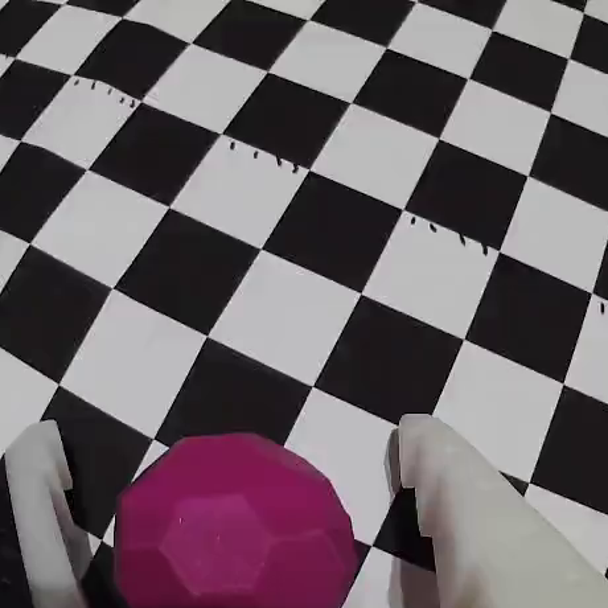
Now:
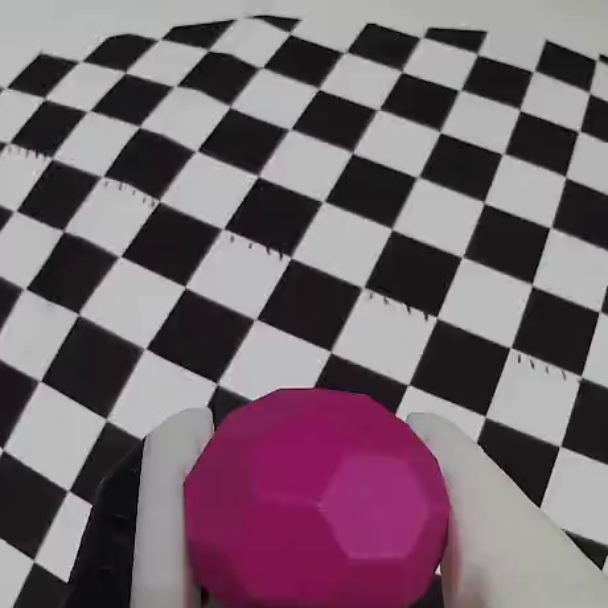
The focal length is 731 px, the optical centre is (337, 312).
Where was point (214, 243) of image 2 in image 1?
[209, 152]
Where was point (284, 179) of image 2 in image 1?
[301, 75]
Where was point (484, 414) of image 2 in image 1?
[561, 380]
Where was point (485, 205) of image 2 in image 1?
[552, 115]
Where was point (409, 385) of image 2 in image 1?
[464, 339]
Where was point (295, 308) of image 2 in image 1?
[314, 235]
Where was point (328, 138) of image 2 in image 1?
[356, 30]
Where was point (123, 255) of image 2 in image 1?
[91, 168]
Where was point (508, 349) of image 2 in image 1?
[589, 294]
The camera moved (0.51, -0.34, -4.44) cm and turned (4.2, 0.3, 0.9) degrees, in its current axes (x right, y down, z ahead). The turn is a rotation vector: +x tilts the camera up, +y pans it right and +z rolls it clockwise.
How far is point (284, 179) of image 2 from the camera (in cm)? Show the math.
Same point in image 1: (301, 75)
Lens distortion: too large to triangulate
Depth ~ 19.7 cm
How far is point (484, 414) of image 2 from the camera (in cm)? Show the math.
Same point in image 1: (561, 380)
Lens distortion: too large to triangulate
Depth ~ 16.7 cm
